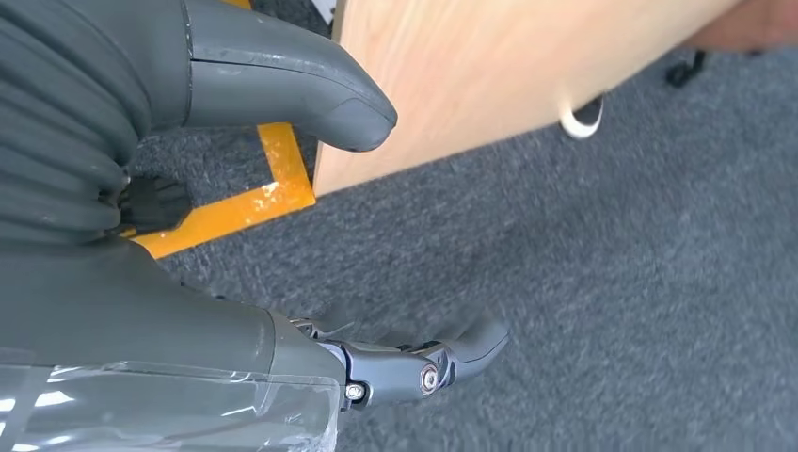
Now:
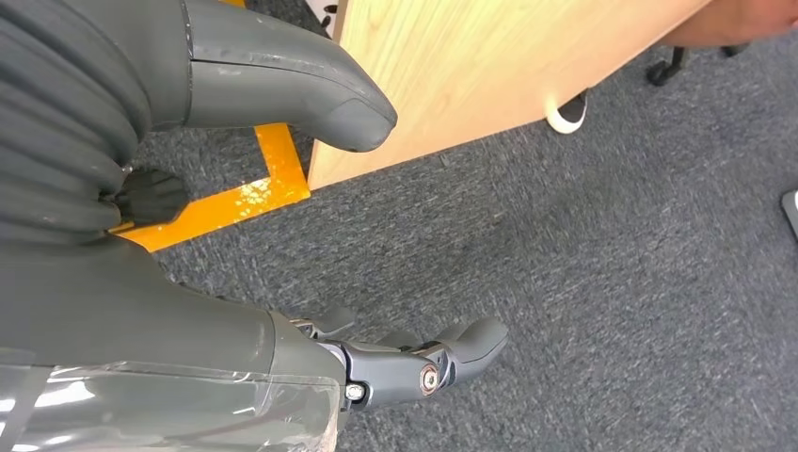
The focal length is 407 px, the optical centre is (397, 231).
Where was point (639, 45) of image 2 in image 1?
[660, 48]
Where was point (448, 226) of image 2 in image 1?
[456, 234]
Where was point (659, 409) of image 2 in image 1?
[675, 425]
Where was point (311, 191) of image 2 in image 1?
[317, 198]
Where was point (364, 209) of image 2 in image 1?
[370, 216]
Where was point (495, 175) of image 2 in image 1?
[506, 181]
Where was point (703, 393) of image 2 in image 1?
[722, 409]
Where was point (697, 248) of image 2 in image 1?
[718, 257]
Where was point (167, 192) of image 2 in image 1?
[170, 199]
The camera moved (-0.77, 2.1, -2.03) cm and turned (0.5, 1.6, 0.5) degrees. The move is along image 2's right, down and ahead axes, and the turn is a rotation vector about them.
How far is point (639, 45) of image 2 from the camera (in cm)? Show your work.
In image 1: (660, 48)
Lens distortion: small
Without the rotation = (660, 48) rotated by (-0.5, -1.6, -0.5) degrees = (642, 53)
Disparity in y = 53 - 45 = 8 px, too small to triangulate
Estimated depth: about 63.0 cm
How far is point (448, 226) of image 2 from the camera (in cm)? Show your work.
In image 1: (456, 234)
Lens distortion: small
Without the rotation = (456, 234) rotated by (-0.5, -1.6, -0.5) degrees = (444, 237)
Disparity in y = 237 - 226 = 11 px
Pixels from centre = 237 - 231 = 6 px
Depth = (focal length * move down - pixels from centre * move ahead) / disparity = (407 * 2.1 - 6 * (-2.03)) / 11 = (854.7 - (-12.18)) / 11 = 866.88 / 11 = 78.8 cm
